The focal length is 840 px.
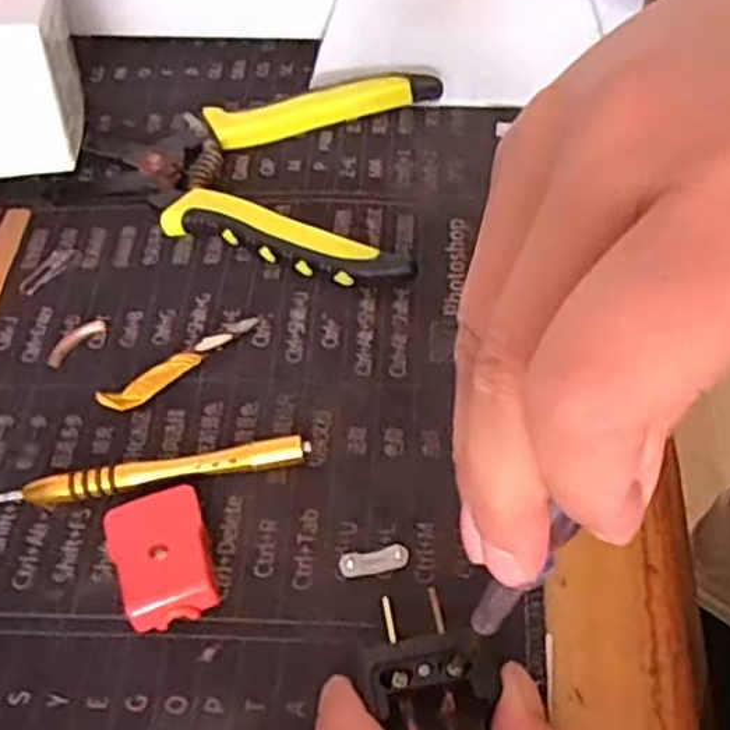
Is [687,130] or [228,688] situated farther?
[228,688]

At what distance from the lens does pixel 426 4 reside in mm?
371

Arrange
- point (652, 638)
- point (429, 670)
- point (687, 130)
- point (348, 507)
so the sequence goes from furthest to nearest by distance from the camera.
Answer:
point (348, 507) → point (652, 638) → point (429, 670) → point (687, 130)

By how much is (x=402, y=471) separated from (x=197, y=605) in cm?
7.7

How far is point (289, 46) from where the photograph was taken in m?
0.403

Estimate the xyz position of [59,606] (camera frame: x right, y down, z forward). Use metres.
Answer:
(-0.094, 0.075, 0.262)

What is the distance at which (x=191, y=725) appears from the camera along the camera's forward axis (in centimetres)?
23.8

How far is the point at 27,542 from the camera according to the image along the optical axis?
0.275m

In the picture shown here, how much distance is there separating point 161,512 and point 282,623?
51 millimetres

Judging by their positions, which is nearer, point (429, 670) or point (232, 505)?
point (429, 670)

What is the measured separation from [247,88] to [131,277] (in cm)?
12.1

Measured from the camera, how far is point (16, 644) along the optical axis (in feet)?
0.840

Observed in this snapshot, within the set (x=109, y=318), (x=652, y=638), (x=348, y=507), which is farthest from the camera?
(x=109, y=318)

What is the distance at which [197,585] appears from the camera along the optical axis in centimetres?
24.9

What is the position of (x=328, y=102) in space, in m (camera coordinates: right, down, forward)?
(-0.016, -0.114, 0.371)

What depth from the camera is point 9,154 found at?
32.5cm

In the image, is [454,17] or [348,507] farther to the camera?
[454,17]

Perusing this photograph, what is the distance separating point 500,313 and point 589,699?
0.142m

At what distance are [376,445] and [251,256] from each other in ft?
0.320

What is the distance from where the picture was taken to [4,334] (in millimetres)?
328

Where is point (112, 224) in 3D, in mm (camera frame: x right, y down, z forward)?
(-104, -58, 353)

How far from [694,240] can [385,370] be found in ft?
0.608

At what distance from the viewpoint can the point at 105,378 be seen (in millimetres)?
308
